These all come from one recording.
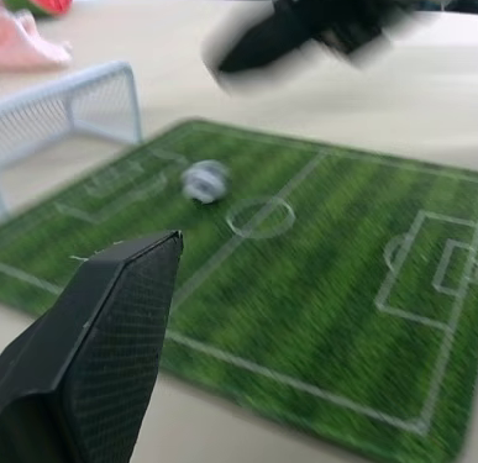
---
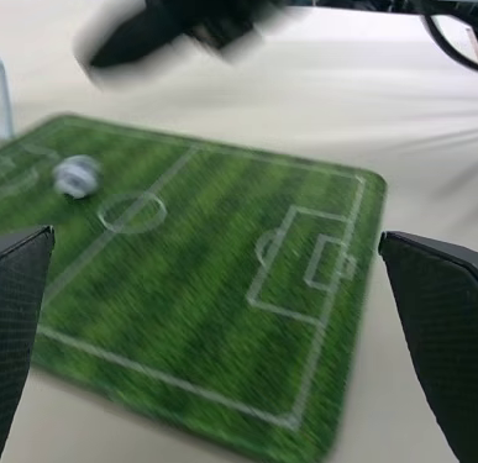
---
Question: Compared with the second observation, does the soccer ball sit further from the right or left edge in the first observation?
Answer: left

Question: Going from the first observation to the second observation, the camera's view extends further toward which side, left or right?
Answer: right

